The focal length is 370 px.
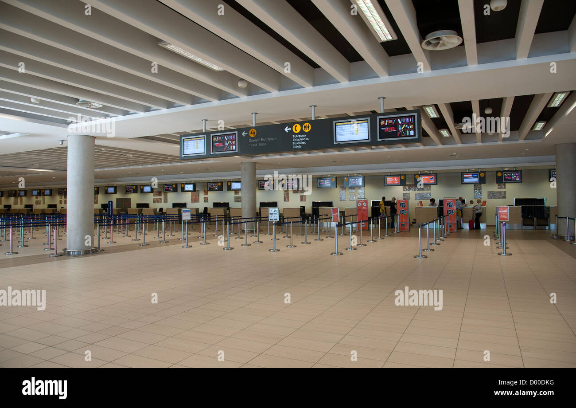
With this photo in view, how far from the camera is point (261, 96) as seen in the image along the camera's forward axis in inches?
301

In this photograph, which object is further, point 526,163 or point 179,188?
point 179,188

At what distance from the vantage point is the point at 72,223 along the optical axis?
11.1 metres

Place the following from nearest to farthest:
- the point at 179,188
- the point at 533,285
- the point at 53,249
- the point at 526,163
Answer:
the point at 533,285
the point at 53,249
the point at 526,163
the point at 179,188

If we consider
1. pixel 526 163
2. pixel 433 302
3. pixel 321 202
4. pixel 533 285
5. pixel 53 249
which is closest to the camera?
pixel 433 302

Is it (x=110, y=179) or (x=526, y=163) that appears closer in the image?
(x=526, y=163)

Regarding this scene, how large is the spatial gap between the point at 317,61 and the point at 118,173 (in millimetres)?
22983

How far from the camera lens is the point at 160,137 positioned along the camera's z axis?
13133 mm

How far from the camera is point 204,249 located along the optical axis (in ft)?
41.2

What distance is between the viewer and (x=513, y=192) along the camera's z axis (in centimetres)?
2122

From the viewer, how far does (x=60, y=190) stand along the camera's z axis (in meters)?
32.9

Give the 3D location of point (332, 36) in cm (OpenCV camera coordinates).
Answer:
(72, -272, 602)

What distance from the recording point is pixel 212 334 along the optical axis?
4398mm

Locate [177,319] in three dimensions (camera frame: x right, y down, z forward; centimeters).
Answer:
(-150, 156, 504)

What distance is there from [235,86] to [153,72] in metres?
1.64

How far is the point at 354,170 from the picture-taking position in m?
22.1

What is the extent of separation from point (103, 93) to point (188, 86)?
2034 millimetres

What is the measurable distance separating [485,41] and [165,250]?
1059 cm

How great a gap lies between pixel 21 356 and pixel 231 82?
5.61 m

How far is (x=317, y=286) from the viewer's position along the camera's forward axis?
6.96 meters

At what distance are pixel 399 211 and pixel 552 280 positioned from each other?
12.0 m

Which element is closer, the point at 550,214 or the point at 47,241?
the point at 47,241

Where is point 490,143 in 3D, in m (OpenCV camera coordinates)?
(7.60, -2.25, 13.90)
